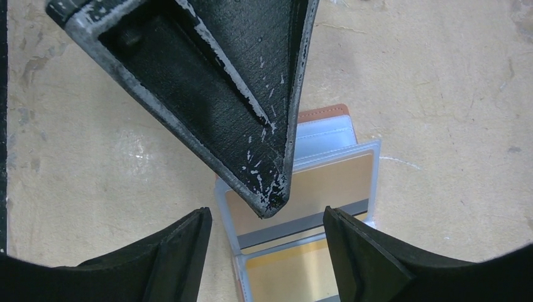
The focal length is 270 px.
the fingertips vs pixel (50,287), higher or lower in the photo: higher
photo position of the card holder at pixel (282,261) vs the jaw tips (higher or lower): lower
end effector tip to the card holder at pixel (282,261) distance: 1.7 inches
